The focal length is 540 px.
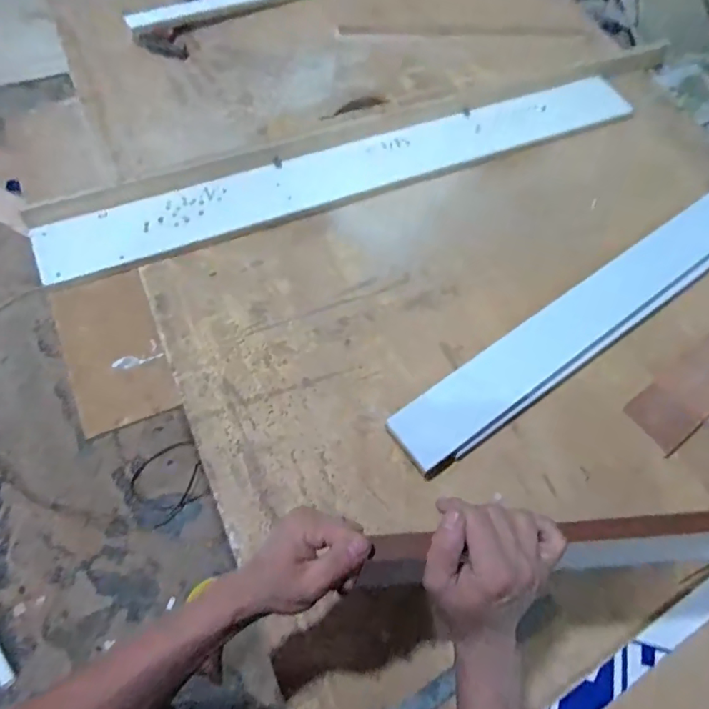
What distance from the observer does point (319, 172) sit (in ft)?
3.32

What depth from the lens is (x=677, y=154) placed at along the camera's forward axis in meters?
1.21

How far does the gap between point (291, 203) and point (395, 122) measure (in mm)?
291

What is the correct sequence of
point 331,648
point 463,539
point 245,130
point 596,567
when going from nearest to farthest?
point 463,539, point 331,648, point 596,567, point 245,130

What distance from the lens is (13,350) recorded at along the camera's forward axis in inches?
66.09

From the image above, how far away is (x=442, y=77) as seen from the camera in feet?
3.82

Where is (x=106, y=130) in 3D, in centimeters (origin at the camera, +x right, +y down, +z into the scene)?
(-48.4, -43.8, 105.4)

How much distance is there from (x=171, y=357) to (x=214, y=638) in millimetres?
480

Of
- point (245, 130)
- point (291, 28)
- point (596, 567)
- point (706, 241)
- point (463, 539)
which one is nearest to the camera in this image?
point (463, 539)

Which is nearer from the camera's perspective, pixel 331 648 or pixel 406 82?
pixel 331 648

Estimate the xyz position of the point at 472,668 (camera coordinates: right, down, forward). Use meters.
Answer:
(0.093, 0.248, 0.426)

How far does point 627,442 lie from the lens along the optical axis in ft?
2.66

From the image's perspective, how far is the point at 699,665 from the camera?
2.204 feet

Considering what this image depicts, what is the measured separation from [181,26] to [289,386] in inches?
34.12

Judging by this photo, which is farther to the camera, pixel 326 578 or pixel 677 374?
pixel 677 374

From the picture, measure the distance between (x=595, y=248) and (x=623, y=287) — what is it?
0.684 ft

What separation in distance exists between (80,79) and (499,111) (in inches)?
34.41

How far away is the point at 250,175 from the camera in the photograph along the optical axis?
986mm

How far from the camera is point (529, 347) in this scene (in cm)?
80.4

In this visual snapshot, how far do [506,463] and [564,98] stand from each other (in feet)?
2.80

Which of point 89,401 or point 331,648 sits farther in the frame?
point 89,401

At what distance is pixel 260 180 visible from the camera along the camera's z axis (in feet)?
3.23

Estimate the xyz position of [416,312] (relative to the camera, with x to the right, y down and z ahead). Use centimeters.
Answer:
(10.2, -6.9, 89.4)
